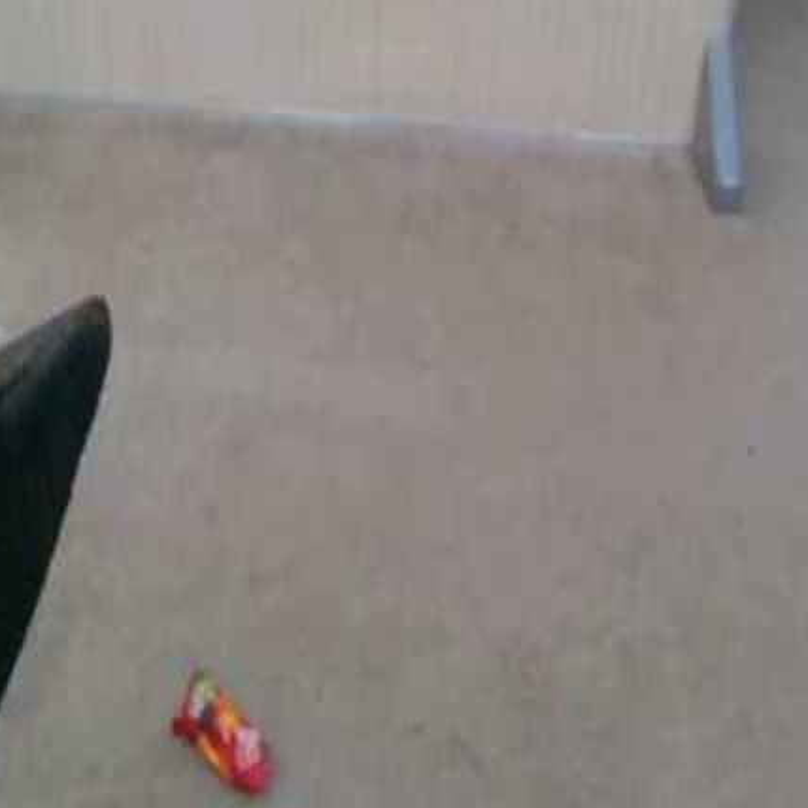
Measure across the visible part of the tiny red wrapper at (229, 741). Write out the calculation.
Real size ≈ 6.8 cm
Opposite edges: (183, 695), (270, 782)
Apparent size = √((270 - 183)² + (782 - 695)²) = 123 px
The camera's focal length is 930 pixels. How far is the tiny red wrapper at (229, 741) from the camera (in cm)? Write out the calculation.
Distance = focal length · real size / apparent size = 930 · 6.8 / 123 = 51.4 cm
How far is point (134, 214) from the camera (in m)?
0.96
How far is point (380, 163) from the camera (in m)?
1.09
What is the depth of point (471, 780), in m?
0.51
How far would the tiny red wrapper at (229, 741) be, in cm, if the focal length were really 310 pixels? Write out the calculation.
Distance = focal length · real size / apparent size = 310 · 6.8 / 123 = 17.1 cm
